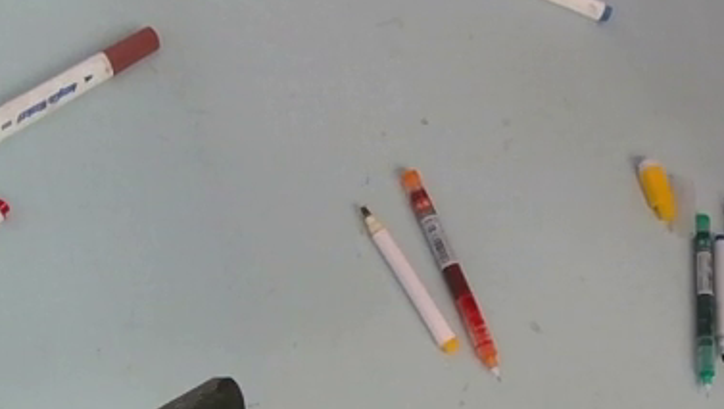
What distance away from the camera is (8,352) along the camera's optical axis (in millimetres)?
357

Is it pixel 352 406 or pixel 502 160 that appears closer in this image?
pixel 352 406

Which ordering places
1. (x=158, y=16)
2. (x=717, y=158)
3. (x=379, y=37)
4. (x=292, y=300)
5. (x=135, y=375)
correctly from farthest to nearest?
(x=717, y=158), (x=379, y=37), (x=158, y=16), (x=292, y=300), (x=135, y=375)

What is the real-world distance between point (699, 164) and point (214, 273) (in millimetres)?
327

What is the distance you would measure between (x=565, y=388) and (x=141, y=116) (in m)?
0.25

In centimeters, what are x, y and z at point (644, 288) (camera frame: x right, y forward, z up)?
(16.6, 46.4, -4.9)

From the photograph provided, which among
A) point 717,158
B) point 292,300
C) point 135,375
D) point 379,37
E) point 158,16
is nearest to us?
point 135,375

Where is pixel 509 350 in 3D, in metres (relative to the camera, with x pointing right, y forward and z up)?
(0.077, 0.419, -0.076)

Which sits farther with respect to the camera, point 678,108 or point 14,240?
point 678,108

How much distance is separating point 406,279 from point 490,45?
0.19m

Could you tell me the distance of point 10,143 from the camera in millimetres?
406

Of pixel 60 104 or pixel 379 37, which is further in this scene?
pixel 379 37

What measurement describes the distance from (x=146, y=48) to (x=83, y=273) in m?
0.12

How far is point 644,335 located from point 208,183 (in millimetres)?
248

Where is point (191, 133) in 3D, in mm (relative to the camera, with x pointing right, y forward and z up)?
(-81, 435, 34)

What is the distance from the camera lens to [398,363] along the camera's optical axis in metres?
0.40

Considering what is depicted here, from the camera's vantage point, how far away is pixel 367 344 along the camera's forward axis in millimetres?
400

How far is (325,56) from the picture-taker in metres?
0.48

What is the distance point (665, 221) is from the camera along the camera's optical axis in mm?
494

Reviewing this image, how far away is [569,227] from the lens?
18.58 inches

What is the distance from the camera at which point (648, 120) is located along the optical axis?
1.763ft

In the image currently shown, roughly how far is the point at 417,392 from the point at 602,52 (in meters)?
0.29

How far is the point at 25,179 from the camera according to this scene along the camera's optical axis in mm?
399
